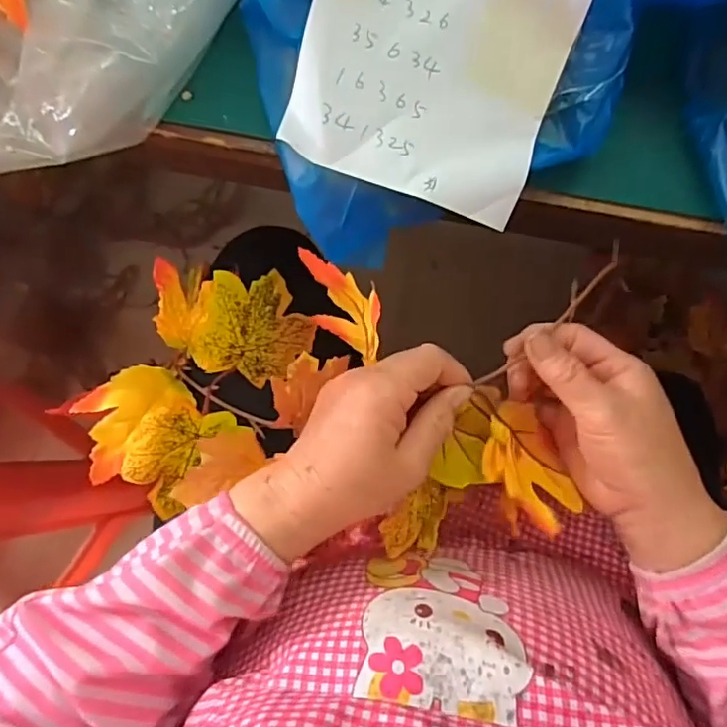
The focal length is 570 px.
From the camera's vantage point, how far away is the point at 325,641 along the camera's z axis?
27.1cm

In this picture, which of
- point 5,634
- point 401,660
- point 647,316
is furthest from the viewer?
point 647,316

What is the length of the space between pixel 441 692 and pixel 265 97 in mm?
333

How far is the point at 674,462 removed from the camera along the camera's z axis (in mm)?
298

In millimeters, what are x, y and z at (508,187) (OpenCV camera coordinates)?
(82, -100, 321)

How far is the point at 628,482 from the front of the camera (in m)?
0.297

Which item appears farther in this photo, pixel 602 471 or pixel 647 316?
pixel 647 316

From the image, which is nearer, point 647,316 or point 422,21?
point 422,21

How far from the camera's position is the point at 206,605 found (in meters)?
0.268

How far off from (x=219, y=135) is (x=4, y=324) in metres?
0.867

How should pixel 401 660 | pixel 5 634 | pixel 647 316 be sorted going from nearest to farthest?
pixel 401 660, pixel 5 634, pixel 647 316

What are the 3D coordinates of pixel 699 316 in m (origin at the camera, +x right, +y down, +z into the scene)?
(0.430, -0.060, 0.724)

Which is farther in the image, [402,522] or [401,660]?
[402,522]

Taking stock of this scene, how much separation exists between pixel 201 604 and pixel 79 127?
10.40 inches

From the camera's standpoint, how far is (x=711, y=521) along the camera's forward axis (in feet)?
0.971

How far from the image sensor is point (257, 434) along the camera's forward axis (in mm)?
415

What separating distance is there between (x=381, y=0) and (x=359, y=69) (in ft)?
0.123

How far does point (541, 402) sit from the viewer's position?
0.369 metres

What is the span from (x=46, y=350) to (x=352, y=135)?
95.4 cm

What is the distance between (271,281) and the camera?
0.420 metres

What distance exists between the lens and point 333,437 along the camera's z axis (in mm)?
295

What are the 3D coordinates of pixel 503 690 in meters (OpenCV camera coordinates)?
(0.059, 0.139, 0.240)

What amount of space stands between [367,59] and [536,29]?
0.313 feet
